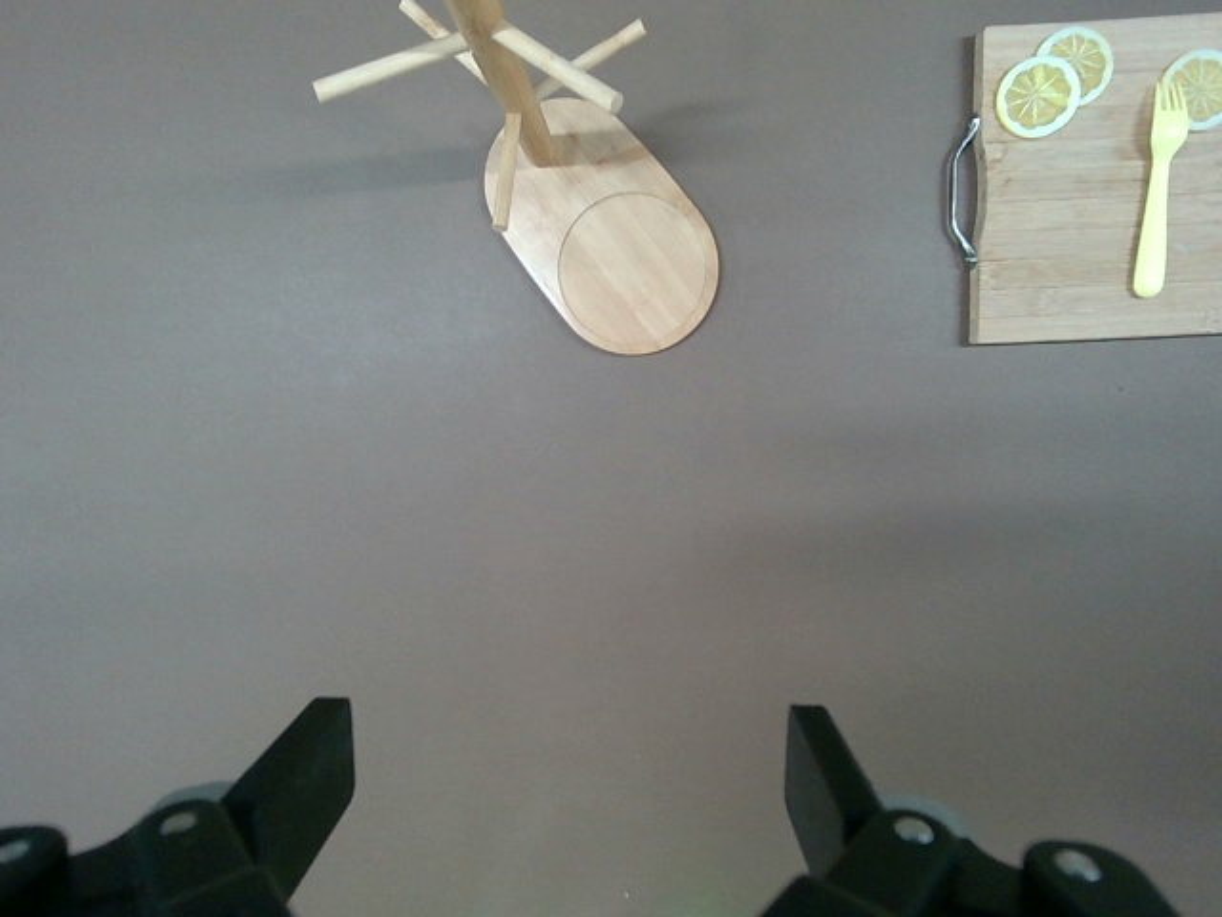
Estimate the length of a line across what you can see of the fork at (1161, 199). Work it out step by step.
Real size ≈ 15.5 cm
Edges: (1150, 296), (1175, 85)
Apparent size = √((1175 − 1150)² + (296 − 85)²) = 212 px
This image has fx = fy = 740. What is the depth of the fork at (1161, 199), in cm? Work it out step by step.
Distance = focal length × real size ÷ apparent size = 740 × 15.5 ÷ 212 = 54.1 cm
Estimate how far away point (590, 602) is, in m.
0.644
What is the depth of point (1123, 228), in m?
0.575
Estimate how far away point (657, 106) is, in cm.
58.5
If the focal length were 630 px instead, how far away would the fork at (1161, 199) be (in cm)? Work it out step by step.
Distance = focal length × real size ÷ apparent size = 630 × 15.5 ÷ 212 = 46.1 cm
